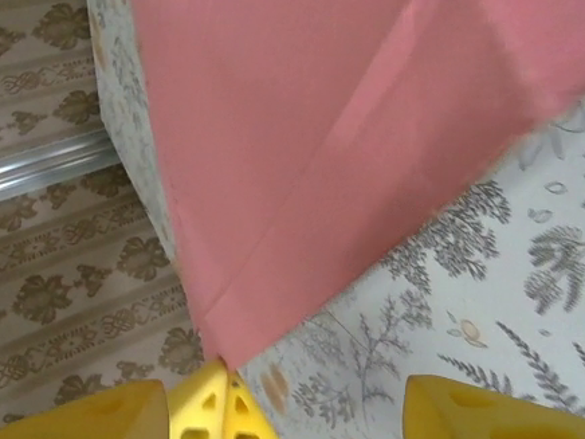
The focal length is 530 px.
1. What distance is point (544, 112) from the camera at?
13.3 cm
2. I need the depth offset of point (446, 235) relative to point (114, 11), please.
-27.1 cm
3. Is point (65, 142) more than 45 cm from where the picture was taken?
Yes
